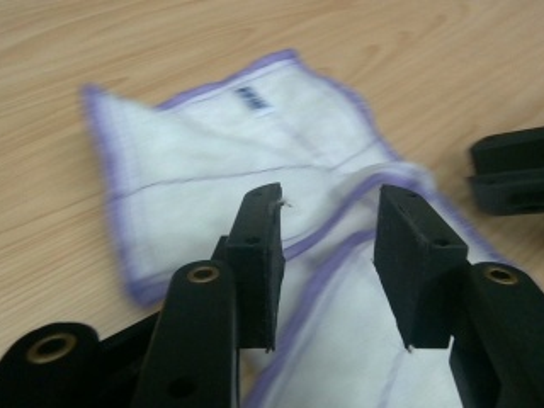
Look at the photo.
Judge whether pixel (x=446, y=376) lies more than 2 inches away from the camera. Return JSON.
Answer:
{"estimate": true}
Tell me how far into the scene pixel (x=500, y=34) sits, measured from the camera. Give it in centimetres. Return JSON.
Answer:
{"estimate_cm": 29.2}
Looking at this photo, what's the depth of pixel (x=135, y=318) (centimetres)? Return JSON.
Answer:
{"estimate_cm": 15.6}
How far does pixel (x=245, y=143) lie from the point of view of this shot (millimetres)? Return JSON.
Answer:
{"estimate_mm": 205}
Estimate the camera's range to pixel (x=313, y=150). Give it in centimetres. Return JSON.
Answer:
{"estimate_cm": 20.1}
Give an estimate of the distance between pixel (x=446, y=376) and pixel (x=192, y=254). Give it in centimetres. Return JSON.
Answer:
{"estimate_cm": 11.6}
